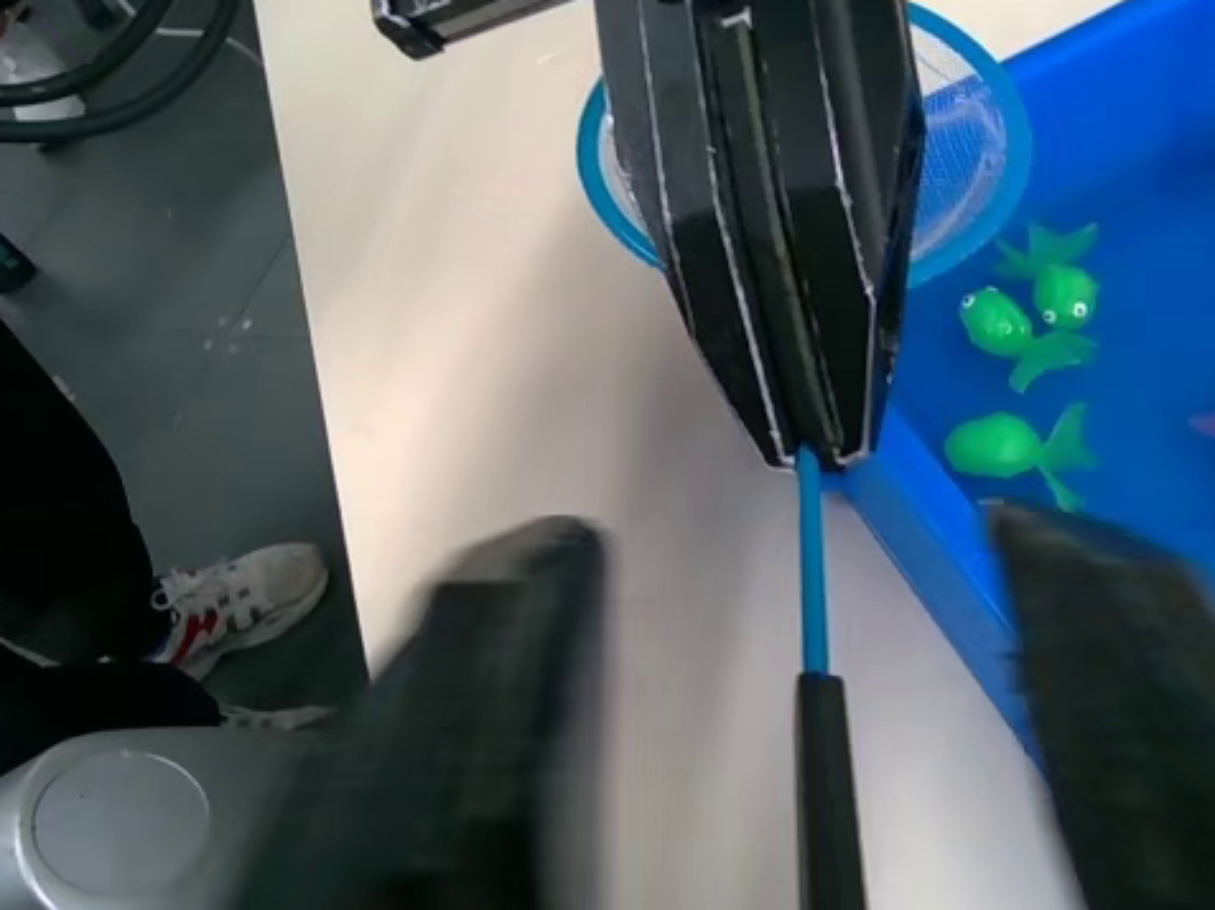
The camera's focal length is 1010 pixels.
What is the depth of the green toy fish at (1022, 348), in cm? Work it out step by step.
Physical size ≈ 3.1 cm
Edges: (960, 314), (1059, 368)
Size in the image = √((1059 - 960)² + (368 - 314)²) = 113 px
Distance = focal length × physical size / size in the image = 1010 × 3.1 / 113 = 27.7 cm
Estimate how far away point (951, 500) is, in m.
0.197
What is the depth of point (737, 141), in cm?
10.3
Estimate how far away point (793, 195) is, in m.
0.101
